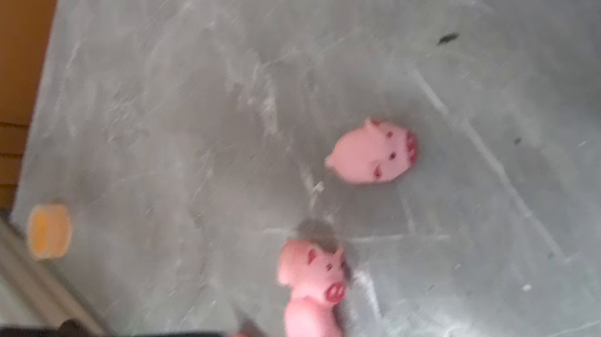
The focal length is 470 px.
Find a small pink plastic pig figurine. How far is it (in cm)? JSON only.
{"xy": [373, 156], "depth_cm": 25.7}
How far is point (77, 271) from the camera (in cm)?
46.6
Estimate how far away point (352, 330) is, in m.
0.289
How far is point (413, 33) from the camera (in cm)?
27.5
